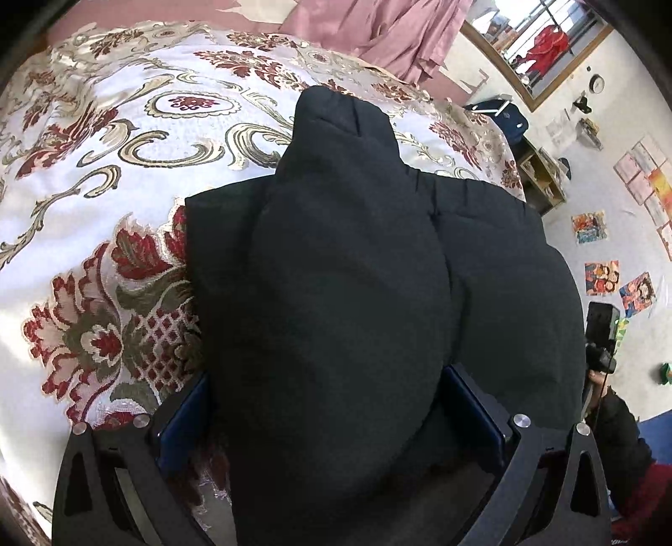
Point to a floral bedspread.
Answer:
(125, 139)

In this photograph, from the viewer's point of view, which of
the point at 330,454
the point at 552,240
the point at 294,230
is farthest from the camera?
the point at 552,240

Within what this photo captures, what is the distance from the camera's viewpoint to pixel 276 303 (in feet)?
0.264

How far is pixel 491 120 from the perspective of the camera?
2.807 ft

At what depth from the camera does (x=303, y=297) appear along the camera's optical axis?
0.080 m

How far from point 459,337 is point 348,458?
83 mm

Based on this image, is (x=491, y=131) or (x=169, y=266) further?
(x=491, y=131)

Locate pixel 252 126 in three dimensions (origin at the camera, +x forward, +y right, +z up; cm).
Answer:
(16.8, -6.2, 13.2)

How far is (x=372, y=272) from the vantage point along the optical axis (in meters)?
0.091

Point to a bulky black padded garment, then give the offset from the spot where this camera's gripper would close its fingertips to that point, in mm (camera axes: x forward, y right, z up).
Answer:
[357,261], offset (-41, 9, 46)

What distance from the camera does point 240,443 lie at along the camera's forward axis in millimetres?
72

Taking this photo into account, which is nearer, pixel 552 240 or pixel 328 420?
pixel 328 420

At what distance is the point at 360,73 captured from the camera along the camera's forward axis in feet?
1.914

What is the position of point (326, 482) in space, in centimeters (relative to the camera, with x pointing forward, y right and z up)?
(6.3, -0.2, -5.7)

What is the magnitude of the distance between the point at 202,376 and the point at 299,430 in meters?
0.045

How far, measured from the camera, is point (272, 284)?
8.3 cm

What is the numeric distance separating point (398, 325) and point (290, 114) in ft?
0.840

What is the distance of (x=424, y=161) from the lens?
37.3 cm

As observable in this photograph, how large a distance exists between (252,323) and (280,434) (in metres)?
0.037
